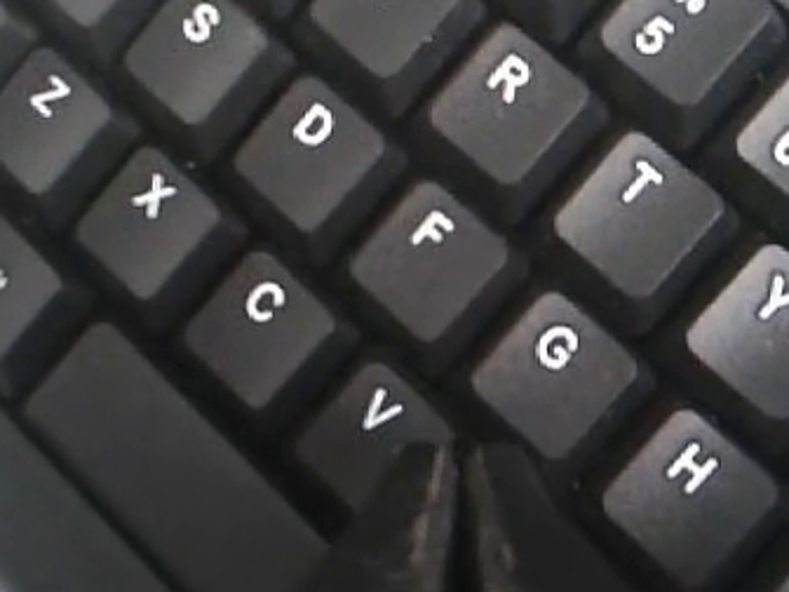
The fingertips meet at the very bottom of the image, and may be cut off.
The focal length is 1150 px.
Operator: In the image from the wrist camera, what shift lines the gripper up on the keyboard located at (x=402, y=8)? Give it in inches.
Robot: left 0.2, up 2.1
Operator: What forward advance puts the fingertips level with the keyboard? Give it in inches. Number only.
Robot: 1.4
